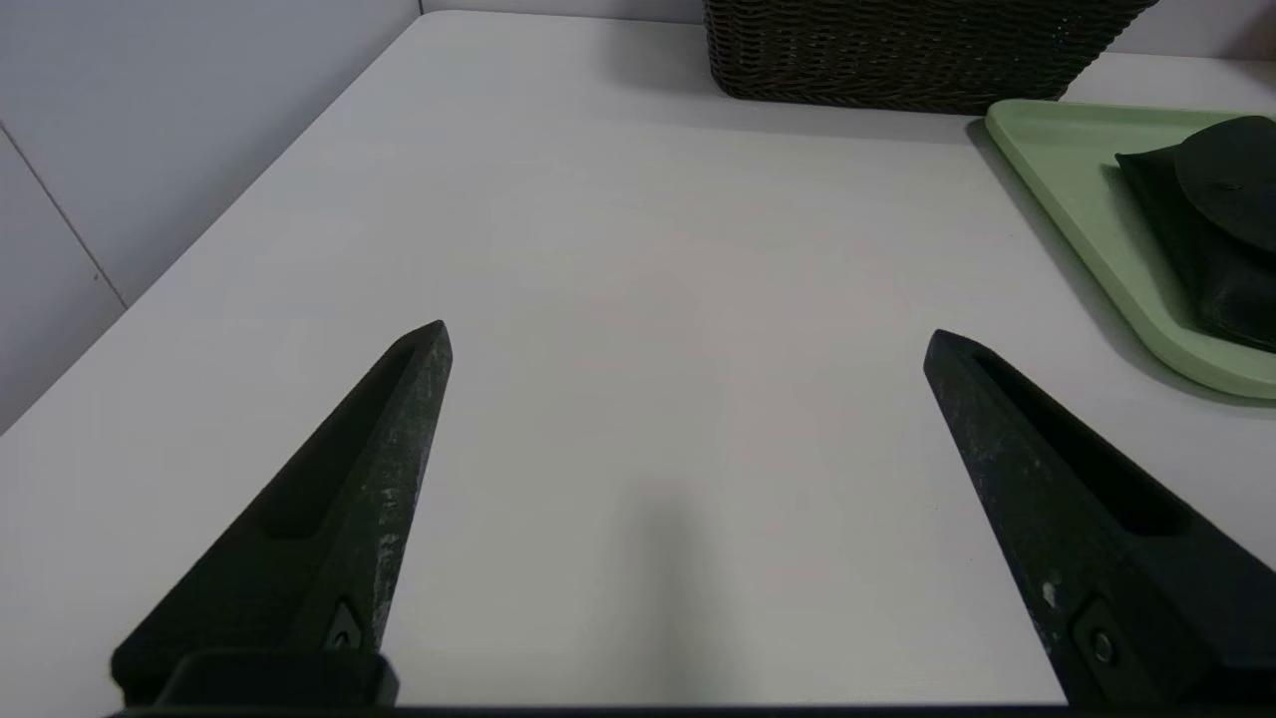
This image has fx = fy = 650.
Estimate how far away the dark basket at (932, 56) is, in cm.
40.3
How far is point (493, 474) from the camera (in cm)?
21.2
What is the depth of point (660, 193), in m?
0.34
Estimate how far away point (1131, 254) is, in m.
0.32
